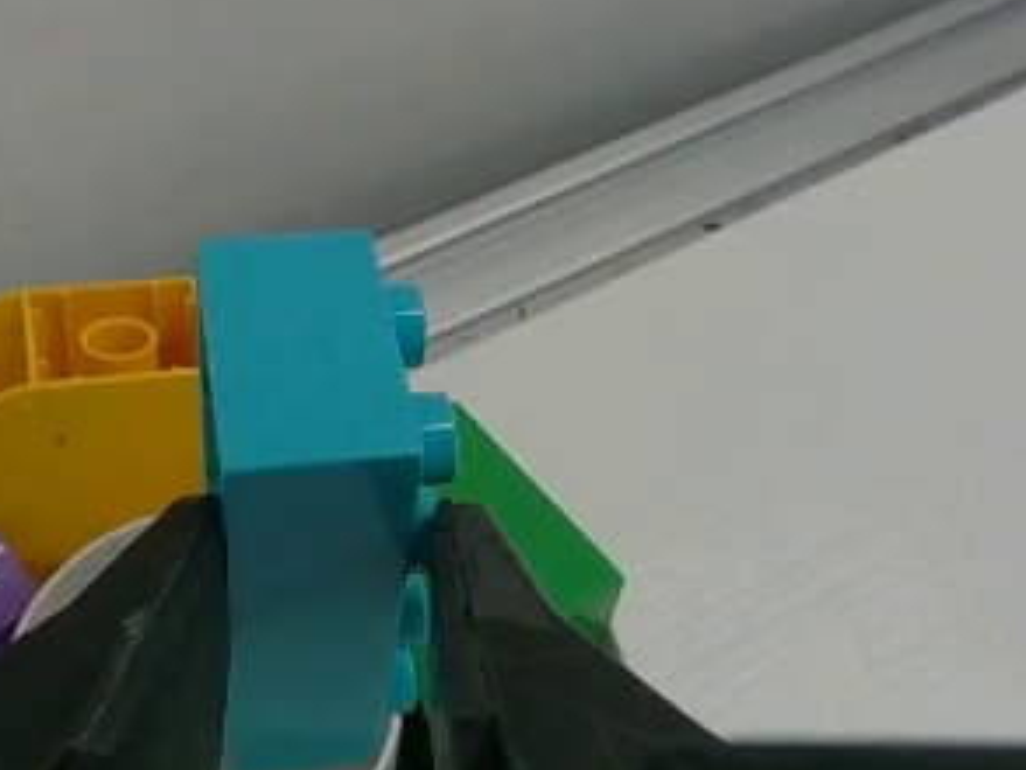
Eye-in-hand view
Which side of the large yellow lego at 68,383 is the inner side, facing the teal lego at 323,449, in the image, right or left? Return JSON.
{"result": "right"}
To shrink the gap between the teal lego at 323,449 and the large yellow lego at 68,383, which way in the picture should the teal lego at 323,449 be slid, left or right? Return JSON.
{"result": "left"}
